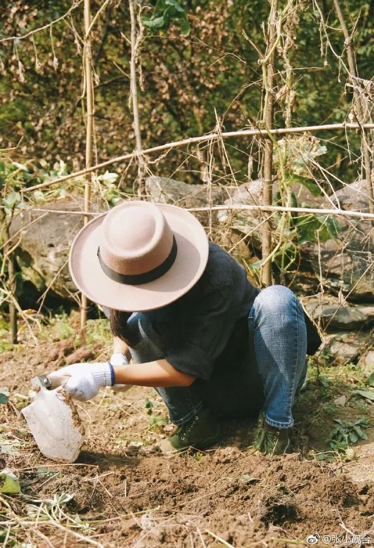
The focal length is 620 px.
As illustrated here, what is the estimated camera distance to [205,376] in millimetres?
2312

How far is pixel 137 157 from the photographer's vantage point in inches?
139

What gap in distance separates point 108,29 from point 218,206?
3156 mm

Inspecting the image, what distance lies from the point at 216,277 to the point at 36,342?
5.27 feet

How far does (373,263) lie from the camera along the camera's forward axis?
3066 mm

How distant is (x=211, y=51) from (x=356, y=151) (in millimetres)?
1914

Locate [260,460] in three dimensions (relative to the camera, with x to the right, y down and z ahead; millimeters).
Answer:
(276, 701, 2336)

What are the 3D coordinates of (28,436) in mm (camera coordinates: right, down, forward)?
(-672, 691, 2643)

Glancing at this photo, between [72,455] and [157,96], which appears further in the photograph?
[157,96]

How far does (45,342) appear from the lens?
3.90m

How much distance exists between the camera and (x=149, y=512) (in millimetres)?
2076

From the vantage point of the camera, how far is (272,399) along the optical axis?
8.09 ft

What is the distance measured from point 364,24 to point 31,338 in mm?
4359

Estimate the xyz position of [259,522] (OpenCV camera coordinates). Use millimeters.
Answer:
(228, 777, 1944)

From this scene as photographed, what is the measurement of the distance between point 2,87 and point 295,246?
337 cm

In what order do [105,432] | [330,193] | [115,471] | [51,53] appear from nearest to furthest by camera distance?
[115,471], [105,432], [330,193], [51,53]

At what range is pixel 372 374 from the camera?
3.07m

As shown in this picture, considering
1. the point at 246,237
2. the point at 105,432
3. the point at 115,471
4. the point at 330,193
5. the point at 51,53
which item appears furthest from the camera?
the point at 51,53

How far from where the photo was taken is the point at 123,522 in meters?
2.05

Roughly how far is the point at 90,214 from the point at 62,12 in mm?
2766

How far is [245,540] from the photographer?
1.87 metres

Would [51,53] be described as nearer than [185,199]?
No

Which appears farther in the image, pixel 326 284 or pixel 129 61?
pixel 129 61
